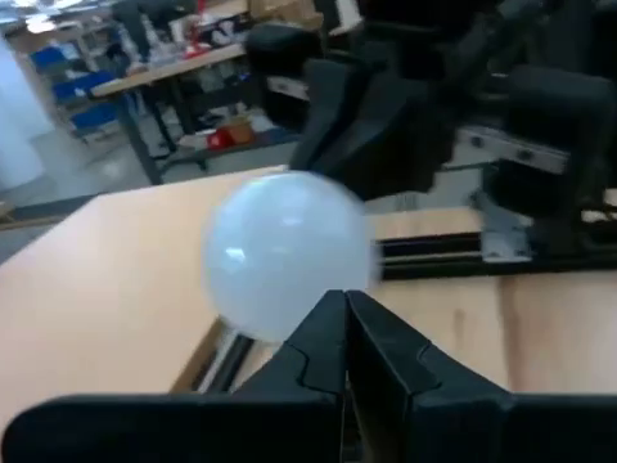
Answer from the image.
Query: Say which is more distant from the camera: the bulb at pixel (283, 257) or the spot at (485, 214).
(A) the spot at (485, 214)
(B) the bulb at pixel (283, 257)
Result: (A) the spot at (485, 214)
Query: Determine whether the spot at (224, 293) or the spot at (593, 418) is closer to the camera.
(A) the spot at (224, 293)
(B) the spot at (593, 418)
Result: (B) the spot at (593, 418)
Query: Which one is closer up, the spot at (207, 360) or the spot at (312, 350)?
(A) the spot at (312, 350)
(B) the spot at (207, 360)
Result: (A) the spot at (312, 350)
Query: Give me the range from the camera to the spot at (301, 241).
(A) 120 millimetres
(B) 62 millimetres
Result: (A) 120 millimetres
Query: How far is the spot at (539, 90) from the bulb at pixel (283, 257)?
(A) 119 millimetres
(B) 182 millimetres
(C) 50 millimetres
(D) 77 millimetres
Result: (A) 119 millimetres
